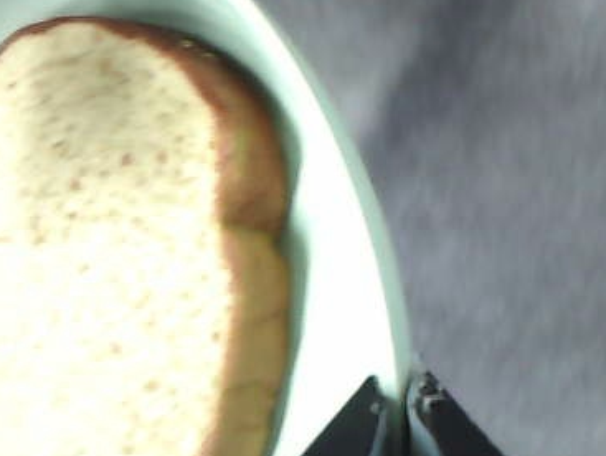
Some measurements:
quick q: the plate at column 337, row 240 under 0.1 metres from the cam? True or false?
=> false
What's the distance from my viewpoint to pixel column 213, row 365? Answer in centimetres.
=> 15.9 centimetres
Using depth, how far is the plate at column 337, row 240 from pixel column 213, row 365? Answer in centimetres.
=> 3.8 centimetres
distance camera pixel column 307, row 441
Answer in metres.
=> 0.160 metres
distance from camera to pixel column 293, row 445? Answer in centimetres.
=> 16.4 centimetres
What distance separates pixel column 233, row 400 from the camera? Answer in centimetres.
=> 16.0 centimetres
